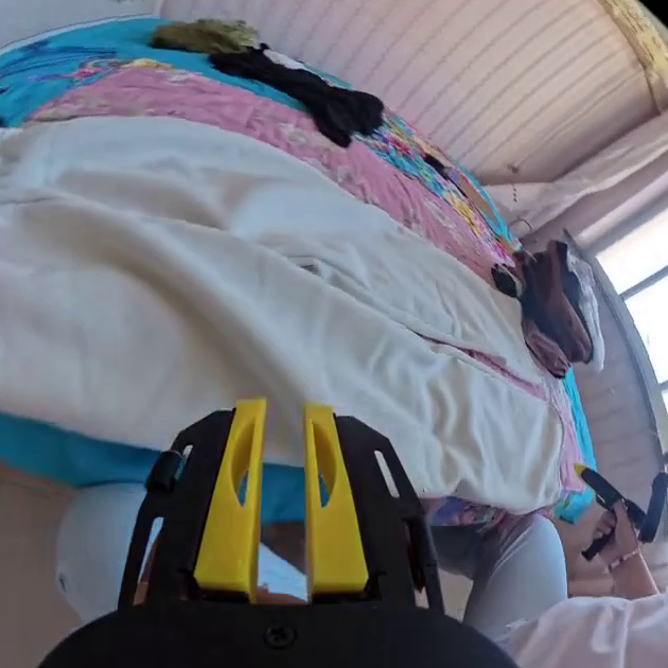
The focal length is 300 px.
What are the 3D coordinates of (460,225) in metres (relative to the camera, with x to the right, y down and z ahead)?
(0.375, -0.331, 0.840)

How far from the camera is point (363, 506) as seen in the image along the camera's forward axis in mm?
71

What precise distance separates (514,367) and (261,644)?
2.035 ft

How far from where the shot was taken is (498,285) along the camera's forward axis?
0.756 meters

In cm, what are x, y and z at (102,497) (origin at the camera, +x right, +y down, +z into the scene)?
(-16.9, 11.2, 15.1)

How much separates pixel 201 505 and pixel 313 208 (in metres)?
0.370

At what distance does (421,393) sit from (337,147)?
1.878ft

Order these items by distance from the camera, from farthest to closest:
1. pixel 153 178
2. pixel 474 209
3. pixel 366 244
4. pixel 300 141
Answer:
pixel 474 209 → pixel 300 141 → pixel 366 244 → pixel 153 178

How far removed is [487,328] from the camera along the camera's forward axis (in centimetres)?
53.2

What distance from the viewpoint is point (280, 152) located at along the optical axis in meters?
0.364

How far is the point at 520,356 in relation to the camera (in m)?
0.589

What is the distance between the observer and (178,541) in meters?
0.053

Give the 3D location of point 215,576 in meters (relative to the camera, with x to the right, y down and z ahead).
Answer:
(-0.025, 0.052, 0.047)

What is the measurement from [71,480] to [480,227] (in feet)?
4.306

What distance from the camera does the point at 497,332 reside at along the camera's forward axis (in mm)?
567

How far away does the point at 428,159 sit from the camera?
1.112m

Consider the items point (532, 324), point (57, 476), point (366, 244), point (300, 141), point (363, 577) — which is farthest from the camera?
point (532, 324)

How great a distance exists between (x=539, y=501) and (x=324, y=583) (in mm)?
566

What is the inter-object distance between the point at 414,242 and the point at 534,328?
1.315ft

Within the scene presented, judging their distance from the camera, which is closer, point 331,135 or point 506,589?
point 506,589

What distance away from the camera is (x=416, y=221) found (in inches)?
24.92

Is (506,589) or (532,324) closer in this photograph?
(506,589)

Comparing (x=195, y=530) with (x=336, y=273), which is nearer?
(x=195, y=530)
